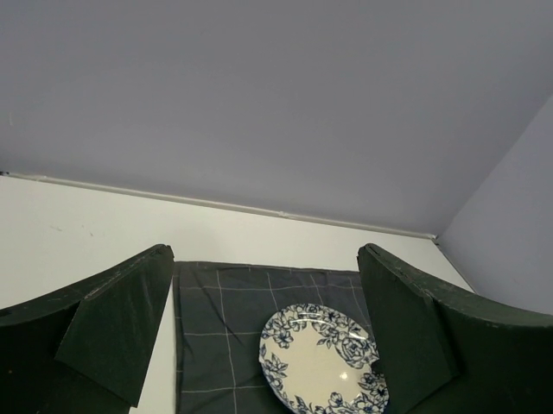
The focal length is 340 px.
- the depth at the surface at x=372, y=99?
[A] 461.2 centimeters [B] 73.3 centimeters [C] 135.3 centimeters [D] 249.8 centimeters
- [B] 73.3 centimeters
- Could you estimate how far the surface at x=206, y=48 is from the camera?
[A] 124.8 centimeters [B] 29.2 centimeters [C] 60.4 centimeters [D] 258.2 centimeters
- [C] 60.4 centimeters
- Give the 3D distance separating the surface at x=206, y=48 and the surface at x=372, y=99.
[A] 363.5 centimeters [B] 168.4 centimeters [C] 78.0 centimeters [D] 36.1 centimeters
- [D] 36.1 centimeters
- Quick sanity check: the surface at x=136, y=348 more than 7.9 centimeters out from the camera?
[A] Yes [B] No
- [A] Yes
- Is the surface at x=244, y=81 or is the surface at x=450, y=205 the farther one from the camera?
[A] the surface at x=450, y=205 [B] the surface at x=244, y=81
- [A] the surface at x=450, y=205
